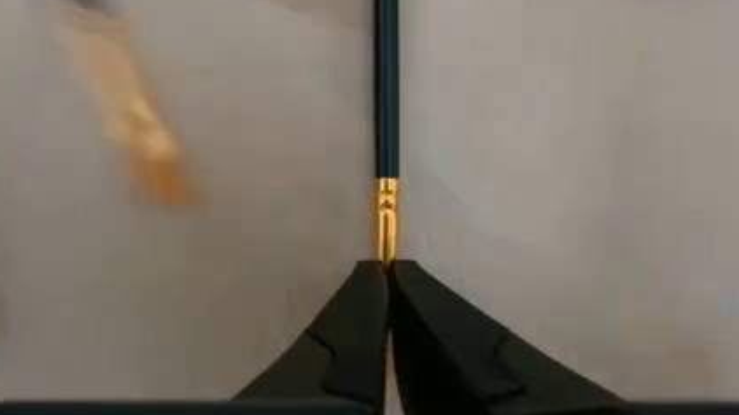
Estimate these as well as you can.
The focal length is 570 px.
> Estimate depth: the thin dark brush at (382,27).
118 millimeters
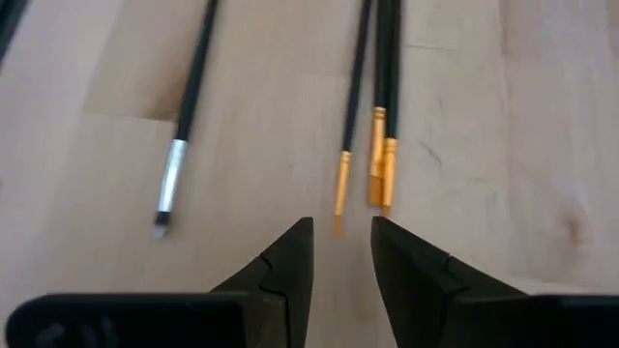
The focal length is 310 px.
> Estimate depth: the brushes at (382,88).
137 millimeters
